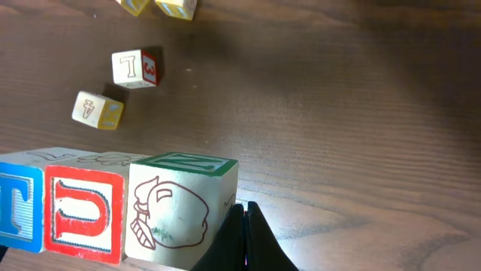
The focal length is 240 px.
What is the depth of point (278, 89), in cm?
23.4
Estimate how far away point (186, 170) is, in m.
0.071
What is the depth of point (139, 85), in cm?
24.3
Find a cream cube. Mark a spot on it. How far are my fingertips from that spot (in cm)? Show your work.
Where the fingertips would meet: pixel (237, 224), depth: about 9.5 cm
Cream cube: pixel (134, 64), depth: about 22.6 cm
Ahead = object depth - fingertip depth = 22.6 - 9.5 = 13.1 cm
Right of the fingertips: about -9.7 cm
Down from the fingertips: about -10.0 cm
Total distance = sqrt(ahead^2 + right^2 + down^2) = sqrt(13.1^2 + (-9.7)^2 + (-10.0)^2) = 19.1 cm
